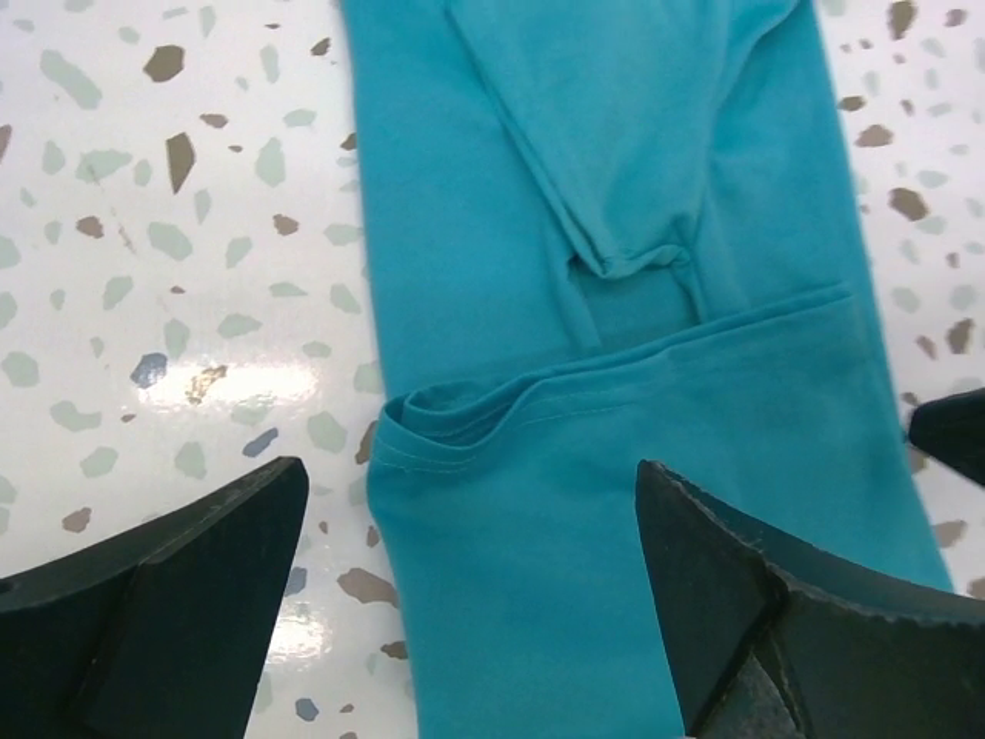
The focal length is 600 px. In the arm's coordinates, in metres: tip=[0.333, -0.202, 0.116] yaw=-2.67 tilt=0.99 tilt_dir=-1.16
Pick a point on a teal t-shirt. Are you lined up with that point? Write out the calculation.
Teal t-shirt: at (621, 268)
Where the gripper would land if lowered vertically: (456, 470)
Error right in the image ≈ 0.068 m
Error up in the image ≈ 0.085 m
Image right, in the arm's axes = (cos(yaw), sin(yaw)) = (cos(-2.67), sin(-2.67)) = (-0.891, -0.454)
Image up, in the arm's axes = (-sin(yaw), cos(yaw)) = (0.454, -0.891)
Move = error right · image right + error up · image up = 0.068 · (-0.891, -0.454) + 0.085 · (0.454, -0.891) = (-0.022, -0.107) m
Target = tip + move = (0.333, -0.202) + (-0.022, -0.107) = (0.311, -0.309) m
Length of the move = √((-0.022)² + (-0.107)²) = 0.109 m
Lined up (within 0.02 m)? 0.109 ≥ 0.02, so no
